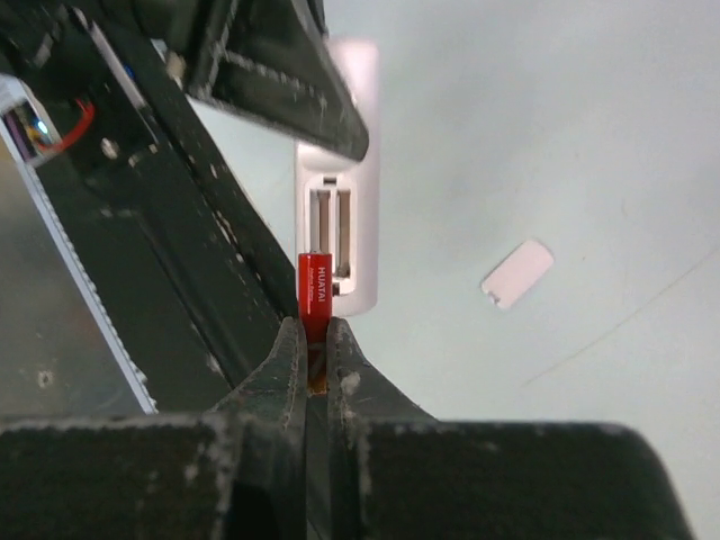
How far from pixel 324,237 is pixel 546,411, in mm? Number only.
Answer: 226
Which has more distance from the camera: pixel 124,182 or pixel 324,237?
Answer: pixel 124,182
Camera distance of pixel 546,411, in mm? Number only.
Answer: 364
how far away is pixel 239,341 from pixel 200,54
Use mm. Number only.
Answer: 224
